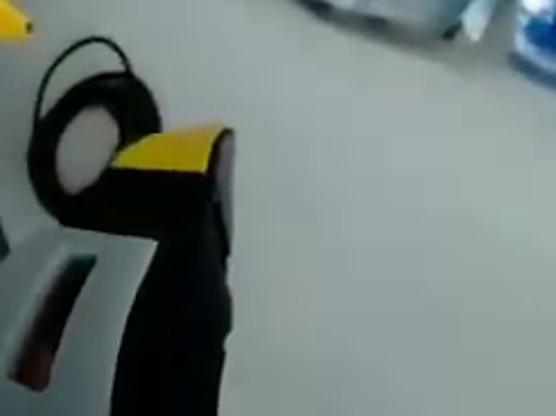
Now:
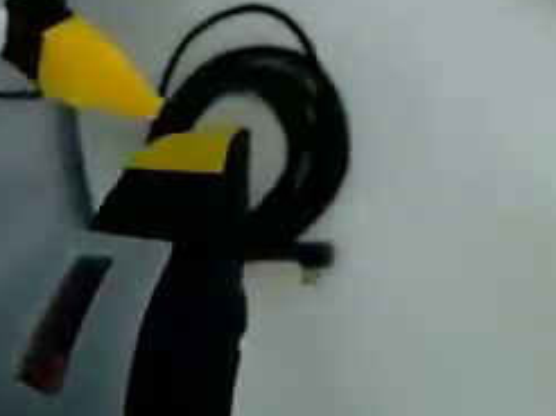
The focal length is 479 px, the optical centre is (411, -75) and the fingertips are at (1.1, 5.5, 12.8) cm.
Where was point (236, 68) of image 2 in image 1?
[90, 91]
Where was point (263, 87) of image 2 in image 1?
[108, 101]
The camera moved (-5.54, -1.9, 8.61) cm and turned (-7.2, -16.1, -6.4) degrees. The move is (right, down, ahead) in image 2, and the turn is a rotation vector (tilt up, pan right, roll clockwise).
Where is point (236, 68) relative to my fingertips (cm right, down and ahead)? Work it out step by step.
Same point in image 1: (90, 91)
Lens distortion: too large to triangulate
Depth ≈ 21.4 cm
Right of the camera ≈ -8.5 cm
Down from the camera ≈ 7.0 cm
From the fingertips = (right, down, depth) − fingertips = (-8.5, 7.0, 21.4) − (1.1, 5.5, 12.8) = (-9.6, 1.5, 8.6) cm
Would closing now pinch that exact spot? no
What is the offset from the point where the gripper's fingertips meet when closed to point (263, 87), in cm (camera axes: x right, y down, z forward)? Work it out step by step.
Same point in image 1: (108, 101)
Lens distortion: too large to triangulate
Depth ≈ 20.2 cm
Right of the camera ≈ -6.7 cm
Down from the camera ≈ 7.4 cm
From the fingertips = (right, down, depth) − fingertips = (-6.7, 7.4, 20.2) − (1.1, 5.5, 12.8) = (-7.8, 1.9, 7.4) cm
Would closing now pinch that exact spot? no
